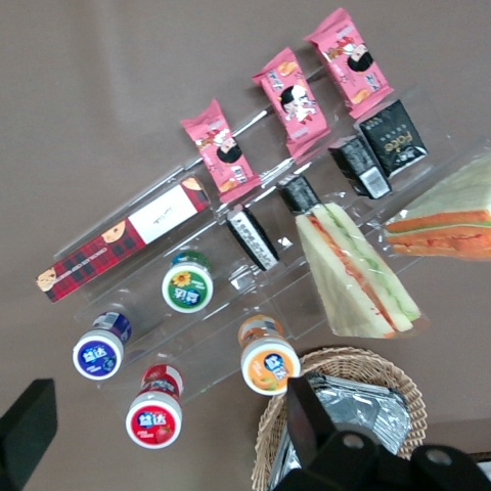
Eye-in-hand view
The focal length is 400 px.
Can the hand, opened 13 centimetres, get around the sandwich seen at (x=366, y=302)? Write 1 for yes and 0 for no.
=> 1
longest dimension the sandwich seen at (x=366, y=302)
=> The true length of the sandwich seen at (x=366, y=302), not its pixel size, is 14.6 centimetres.
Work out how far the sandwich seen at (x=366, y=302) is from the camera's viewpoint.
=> The camera sees the sandwich seen at (x=366, y=302) at a depth of 35.4 centimetres.
